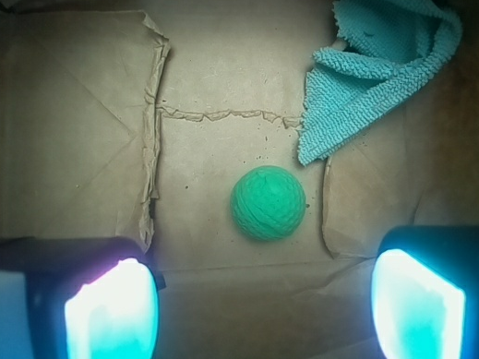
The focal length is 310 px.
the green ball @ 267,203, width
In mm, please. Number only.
41
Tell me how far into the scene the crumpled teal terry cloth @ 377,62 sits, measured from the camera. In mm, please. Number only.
163
